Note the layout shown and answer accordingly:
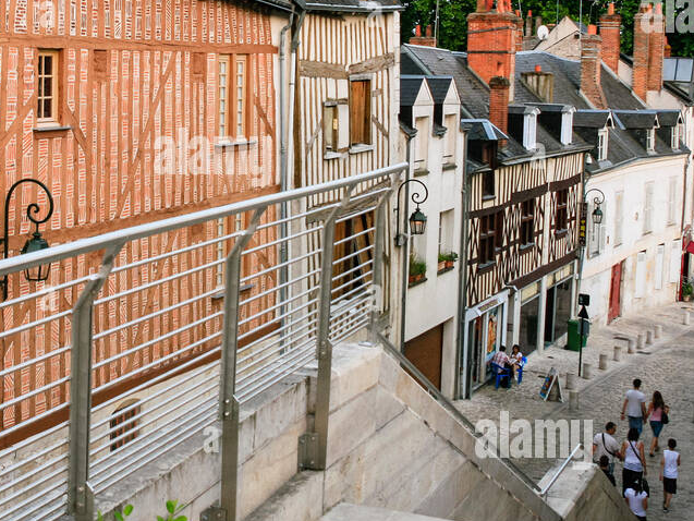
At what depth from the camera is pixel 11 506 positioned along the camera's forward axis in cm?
344

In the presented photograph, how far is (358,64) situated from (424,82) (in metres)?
3.43

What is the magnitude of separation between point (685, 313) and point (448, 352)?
17.5 meters

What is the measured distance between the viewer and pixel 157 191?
14.4 meters

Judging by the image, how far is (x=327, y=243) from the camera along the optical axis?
5353 millimetres

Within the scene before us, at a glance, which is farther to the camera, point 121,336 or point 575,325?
point 575,325

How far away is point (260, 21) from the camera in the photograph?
1690cm

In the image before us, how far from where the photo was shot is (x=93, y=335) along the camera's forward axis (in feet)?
11.3

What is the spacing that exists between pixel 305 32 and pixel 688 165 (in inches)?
1171

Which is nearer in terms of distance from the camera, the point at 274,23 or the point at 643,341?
the point at 274,23

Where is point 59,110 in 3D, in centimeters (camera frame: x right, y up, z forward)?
(-325, 170, 1250)

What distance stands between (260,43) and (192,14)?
82.3 inches

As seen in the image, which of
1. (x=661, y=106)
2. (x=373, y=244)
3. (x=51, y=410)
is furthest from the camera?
(x=661, y=106)

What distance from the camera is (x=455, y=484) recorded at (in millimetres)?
7824

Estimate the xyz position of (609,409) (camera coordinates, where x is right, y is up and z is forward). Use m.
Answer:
(5.81, -3.30, 26.34)

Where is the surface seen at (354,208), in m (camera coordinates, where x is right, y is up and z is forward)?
(0.04, 0.27, 5.84)

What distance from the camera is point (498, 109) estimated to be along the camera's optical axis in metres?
29.0

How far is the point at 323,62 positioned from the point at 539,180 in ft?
44.2

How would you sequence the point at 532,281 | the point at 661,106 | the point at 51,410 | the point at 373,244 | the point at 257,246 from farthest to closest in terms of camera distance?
the point at 661,106
the point at 532,281
the point at 373,244
the point at 257,246
the point at 51,410

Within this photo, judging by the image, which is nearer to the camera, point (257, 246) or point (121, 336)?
point (257, 246)

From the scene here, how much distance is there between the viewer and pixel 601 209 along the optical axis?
119 ft

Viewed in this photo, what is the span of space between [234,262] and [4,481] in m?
1.33

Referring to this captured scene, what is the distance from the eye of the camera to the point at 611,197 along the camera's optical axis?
37.4 metres
